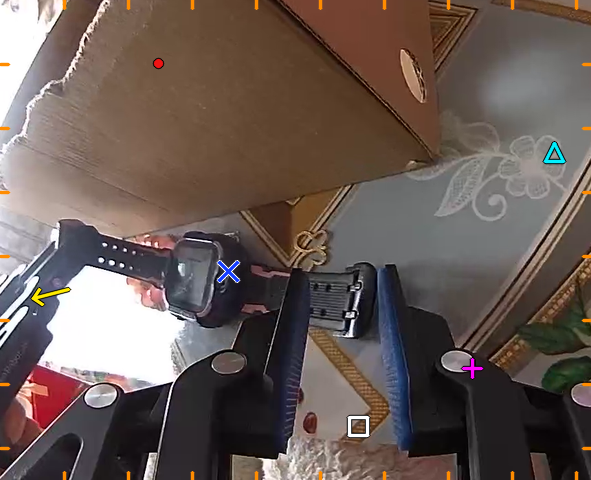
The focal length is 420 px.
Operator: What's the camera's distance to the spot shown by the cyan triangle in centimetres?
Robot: 12.1 centimetres
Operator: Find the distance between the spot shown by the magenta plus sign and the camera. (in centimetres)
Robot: 7.7 centimetres
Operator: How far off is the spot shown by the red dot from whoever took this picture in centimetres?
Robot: 10.5 centimetres
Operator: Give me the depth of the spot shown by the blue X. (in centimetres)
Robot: 17.3 centimetres
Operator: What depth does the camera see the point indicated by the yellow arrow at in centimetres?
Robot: 15.3 centimetres
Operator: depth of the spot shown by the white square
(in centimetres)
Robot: 14.5 centimetres
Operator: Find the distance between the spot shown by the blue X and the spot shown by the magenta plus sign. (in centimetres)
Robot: 11.5 centimetres
